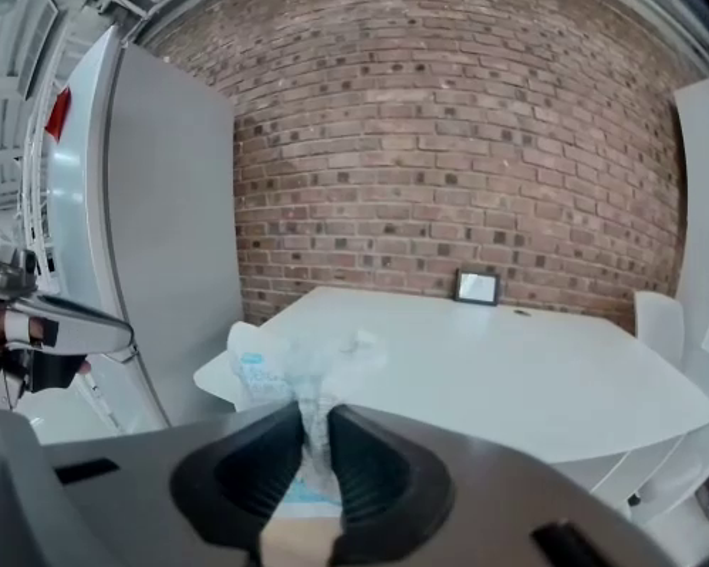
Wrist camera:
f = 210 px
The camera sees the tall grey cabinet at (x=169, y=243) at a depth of 477 mm.
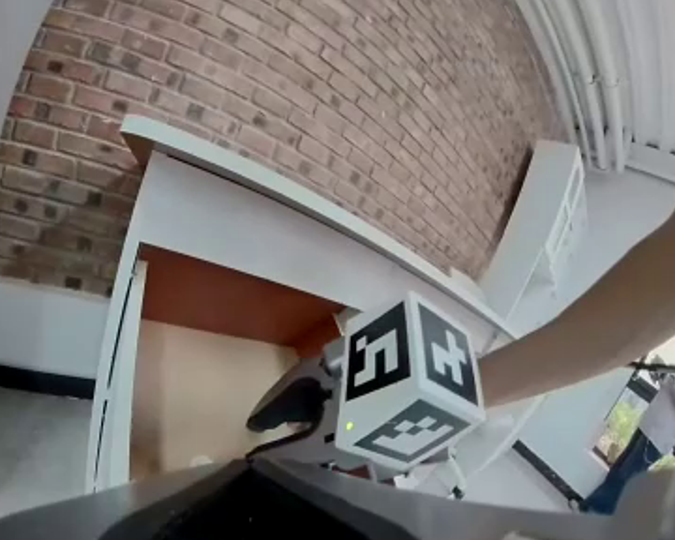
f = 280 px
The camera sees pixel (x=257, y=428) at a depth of 254 mm.
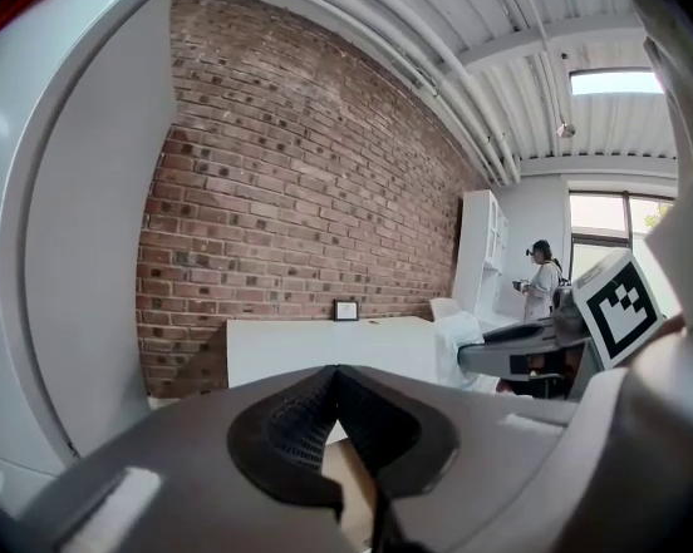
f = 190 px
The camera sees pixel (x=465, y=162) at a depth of 1854 mm.
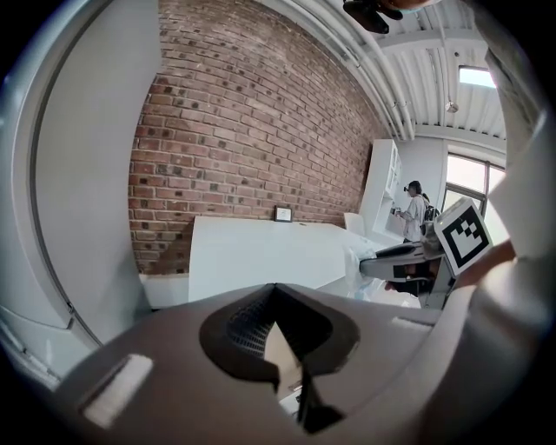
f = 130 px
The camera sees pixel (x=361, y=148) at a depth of 1361 mm.
